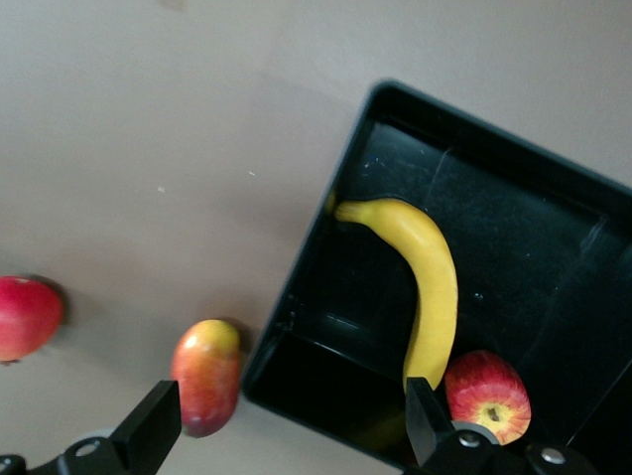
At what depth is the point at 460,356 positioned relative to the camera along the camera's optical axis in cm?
34.1

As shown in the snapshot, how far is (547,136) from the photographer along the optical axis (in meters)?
0.307

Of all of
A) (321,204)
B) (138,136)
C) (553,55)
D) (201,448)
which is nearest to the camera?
(321,204)

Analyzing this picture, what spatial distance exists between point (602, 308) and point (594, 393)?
0.277 feet

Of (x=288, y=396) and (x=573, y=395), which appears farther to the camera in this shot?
(x=573, y=395)

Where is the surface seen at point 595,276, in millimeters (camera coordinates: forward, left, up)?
(327, -242, -34)

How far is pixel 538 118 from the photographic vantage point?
30.5 centimetres

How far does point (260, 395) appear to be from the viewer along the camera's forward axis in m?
0.287

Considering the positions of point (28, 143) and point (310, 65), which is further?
point (28, 143)

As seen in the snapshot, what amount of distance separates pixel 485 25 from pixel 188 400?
1.315 ft

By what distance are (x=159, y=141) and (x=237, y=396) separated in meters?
0.248

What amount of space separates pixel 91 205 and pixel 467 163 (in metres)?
0.349

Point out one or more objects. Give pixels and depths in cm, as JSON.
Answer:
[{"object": "banana", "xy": [428, 287], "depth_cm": 30.9}, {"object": "tray", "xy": [535, 228], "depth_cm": 32.4}, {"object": "apple", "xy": [487, 395], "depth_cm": 29.6}, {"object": "red pomegranate", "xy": [24, 317], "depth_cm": 34.9}]

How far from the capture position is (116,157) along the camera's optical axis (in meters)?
0.357

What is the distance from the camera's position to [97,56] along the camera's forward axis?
0.338m

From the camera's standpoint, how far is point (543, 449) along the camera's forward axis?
9.8 cm

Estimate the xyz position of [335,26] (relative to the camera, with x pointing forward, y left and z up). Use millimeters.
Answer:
(308, -16, 169)

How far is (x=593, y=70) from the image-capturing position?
11.50 inches
